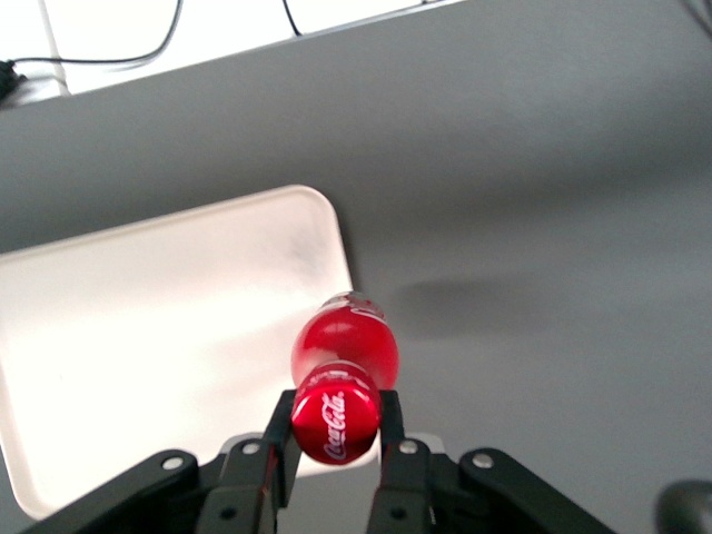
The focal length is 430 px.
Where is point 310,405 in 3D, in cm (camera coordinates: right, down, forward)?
(-1.5, 4.0, 12.5)

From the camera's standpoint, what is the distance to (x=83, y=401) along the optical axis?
1.361ft

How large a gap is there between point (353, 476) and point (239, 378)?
5.65 inches

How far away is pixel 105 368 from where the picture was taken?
1.352 ft

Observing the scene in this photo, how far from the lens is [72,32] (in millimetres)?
404

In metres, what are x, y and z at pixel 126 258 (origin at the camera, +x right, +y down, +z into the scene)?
(-0.223, -0.009, 0.405)

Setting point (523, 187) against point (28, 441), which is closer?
point (523, 187)

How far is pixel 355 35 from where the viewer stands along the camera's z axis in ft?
1.258

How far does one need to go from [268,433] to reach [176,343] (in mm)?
325

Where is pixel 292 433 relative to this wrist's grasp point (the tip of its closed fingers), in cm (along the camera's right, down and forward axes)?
(-1.2, -0.2, -2.3)

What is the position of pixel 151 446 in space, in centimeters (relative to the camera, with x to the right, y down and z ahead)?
(-20.4, 17.5, 41.5)

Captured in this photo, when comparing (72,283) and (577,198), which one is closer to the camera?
(577,198)

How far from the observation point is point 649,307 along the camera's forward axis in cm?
38.5

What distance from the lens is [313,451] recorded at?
12.9cm

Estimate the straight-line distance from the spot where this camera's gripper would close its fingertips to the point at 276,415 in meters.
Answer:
0.030

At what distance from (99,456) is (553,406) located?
440 mm

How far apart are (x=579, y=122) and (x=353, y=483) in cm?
39.3

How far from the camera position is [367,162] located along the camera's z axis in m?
0.390

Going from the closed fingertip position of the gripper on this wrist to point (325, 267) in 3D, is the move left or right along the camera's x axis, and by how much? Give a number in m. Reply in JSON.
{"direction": "left", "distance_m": 0.023}

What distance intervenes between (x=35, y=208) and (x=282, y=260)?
0.245 metres

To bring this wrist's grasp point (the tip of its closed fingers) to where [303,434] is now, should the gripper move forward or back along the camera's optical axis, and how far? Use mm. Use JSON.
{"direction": "back", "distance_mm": 27}

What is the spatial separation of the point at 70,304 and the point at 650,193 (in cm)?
54.9

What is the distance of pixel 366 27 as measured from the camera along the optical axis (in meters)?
0.383

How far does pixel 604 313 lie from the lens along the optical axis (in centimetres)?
38.8
